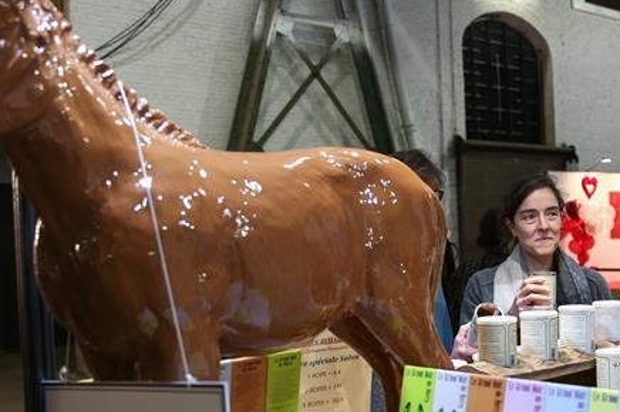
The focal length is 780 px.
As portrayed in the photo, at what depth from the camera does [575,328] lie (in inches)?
86.3

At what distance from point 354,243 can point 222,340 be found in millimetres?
263

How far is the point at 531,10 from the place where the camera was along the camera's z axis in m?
9.59

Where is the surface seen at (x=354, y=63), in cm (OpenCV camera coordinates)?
(48, -146, 813)

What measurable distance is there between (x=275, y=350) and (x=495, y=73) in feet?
28.6

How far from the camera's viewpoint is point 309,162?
126 centimetres

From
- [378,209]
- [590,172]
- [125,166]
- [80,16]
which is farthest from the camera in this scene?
[590,172]

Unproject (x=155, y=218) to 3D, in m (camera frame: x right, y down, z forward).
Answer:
(-0.19, 0.02, 1.03)

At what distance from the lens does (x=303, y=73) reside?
7823mm

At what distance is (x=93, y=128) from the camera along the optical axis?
3.44ft

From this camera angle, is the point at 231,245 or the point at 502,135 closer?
the point at 231,245

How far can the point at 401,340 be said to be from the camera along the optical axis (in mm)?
1307

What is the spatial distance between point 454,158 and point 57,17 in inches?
306

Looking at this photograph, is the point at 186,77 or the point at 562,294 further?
the point at 186,77

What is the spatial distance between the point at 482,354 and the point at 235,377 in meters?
0.84

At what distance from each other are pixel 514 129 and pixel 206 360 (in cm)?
897

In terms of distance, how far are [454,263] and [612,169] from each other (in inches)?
186

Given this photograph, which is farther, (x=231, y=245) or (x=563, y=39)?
(x=563, y=39)

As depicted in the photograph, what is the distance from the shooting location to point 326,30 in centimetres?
795

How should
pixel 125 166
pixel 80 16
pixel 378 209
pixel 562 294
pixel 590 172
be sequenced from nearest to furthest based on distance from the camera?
pixel 125 166, pixel 378 209, pixel 562 294, pixel 80 16, pixel 590 172

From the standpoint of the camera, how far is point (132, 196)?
103cm

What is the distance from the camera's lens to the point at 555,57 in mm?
9746

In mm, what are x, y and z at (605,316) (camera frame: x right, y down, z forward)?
(910, 339, 2321)
